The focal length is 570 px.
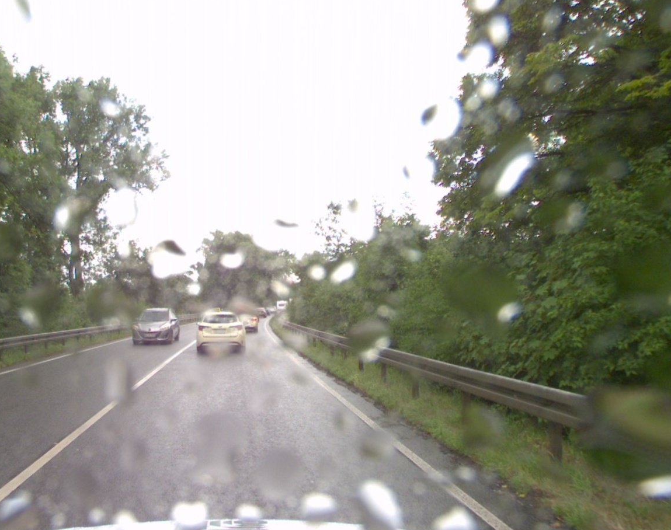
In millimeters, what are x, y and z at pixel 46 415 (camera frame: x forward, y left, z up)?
(7549, 4271, -2193)

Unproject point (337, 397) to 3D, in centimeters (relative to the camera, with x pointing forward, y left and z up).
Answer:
(992, 4, -227)

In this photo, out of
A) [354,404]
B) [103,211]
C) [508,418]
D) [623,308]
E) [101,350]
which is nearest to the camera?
[623,308]

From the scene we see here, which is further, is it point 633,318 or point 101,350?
point 101,350

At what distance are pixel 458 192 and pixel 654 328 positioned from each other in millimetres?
7277

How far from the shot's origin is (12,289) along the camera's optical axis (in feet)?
78.3

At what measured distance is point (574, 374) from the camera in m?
7.69

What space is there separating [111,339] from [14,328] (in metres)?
6.23

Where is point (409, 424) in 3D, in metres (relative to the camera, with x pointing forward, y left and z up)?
(7.71, -0.89, -2.08)

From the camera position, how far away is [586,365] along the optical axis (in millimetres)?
7476

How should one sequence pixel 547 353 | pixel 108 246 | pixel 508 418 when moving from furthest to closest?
1. pixel 108 246
2. pixel 508 418
3. pixel 547 353

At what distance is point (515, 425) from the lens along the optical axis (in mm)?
8240

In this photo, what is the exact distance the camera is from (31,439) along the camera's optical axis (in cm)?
602

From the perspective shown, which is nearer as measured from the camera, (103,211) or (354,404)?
(354,404)

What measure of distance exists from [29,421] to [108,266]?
52.3 metres

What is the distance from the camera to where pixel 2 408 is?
8032mm

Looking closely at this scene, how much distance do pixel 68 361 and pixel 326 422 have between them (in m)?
11.4

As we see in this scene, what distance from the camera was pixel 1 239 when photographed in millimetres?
19869

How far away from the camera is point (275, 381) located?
1185 centimetres

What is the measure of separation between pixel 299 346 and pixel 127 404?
11.6m

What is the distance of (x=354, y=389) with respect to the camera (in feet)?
35.3

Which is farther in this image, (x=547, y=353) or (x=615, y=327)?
(x=547, y=353)

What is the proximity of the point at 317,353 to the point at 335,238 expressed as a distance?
3102cm
